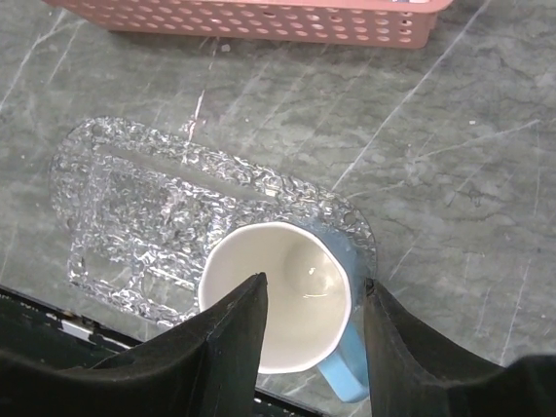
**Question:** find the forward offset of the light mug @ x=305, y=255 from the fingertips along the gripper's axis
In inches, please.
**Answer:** 4 inches

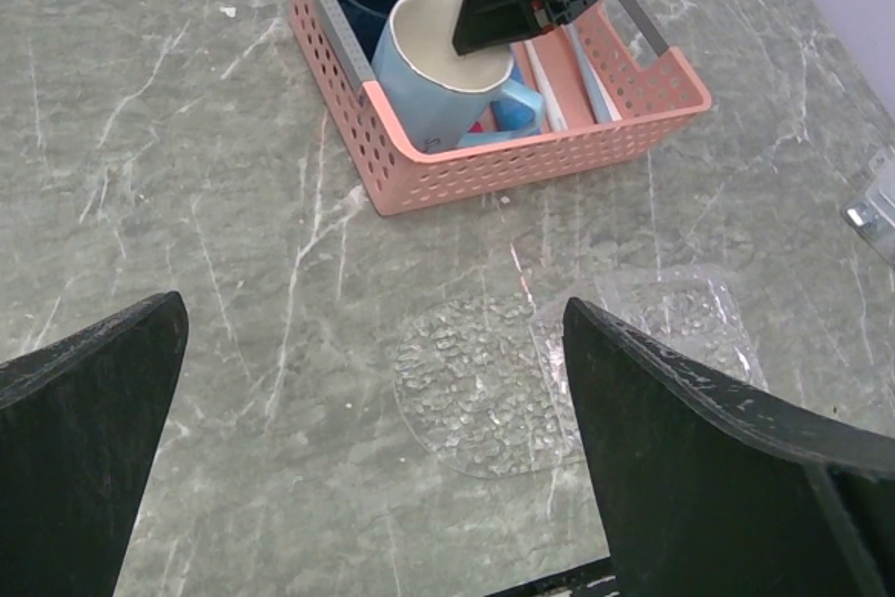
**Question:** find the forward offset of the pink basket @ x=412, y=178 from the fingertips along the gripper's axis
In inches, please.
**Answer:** 8 inches

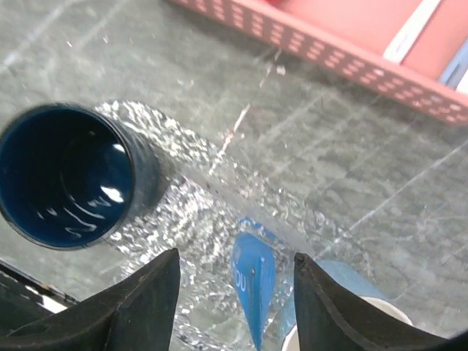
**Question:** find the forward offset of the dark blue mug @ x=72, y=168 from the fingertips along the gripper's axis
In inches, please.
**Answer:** 6 inches

